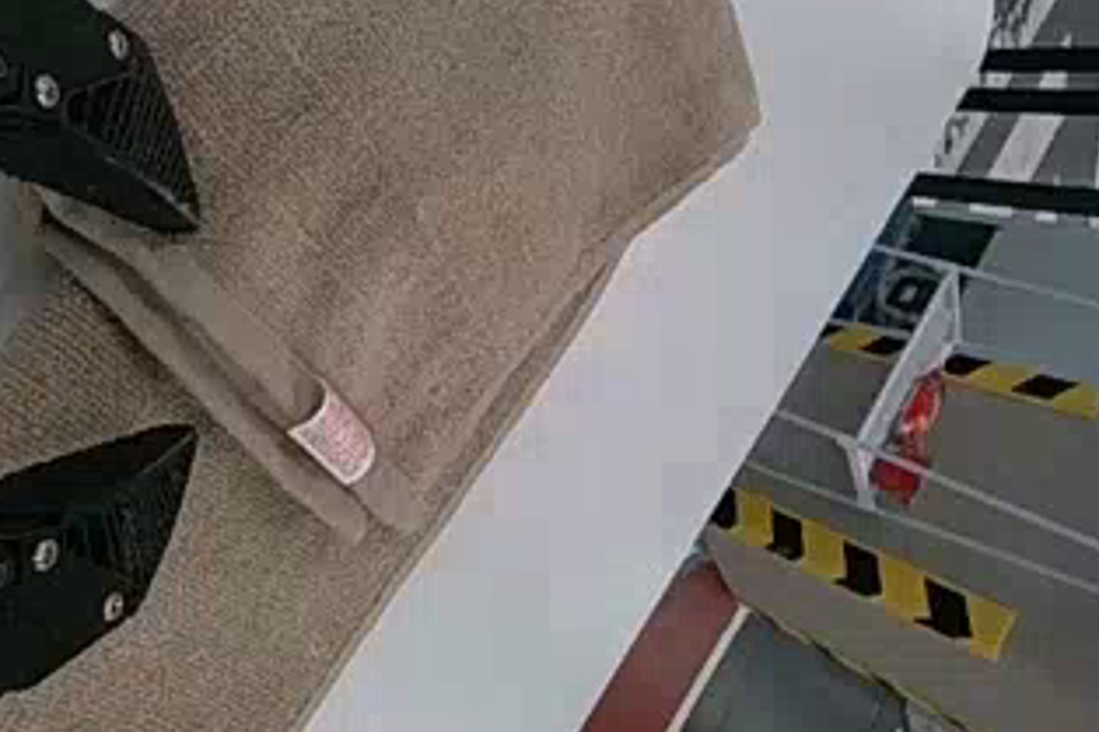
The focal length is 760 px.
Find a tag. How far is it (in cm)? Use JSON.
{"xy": [334, 436], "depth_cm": 21.3}
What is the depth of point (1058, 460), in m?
1.79
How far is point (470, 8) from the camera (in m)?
0.23
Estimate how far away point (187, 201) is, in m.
0.17
